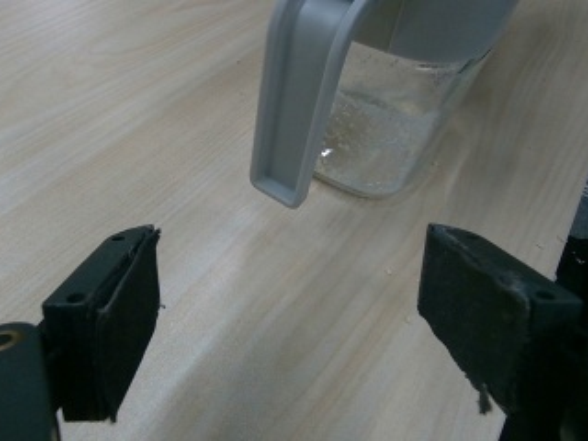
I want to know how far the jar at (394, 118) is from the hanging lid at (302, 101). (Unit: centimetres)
~5.0 cm.

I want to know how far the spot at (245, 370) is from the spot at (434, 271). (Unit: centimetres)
~7.2 cm.

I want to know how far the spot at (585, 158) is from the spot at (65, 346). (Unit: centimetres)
~25.2 cm.

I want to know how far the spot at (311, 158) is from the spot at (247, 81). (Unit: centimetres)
~11.6 cm.

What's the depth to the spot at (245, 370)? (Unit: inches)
~5.2 in.

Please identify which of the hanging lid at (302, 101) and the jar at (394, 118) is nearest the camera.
The hanging lid.

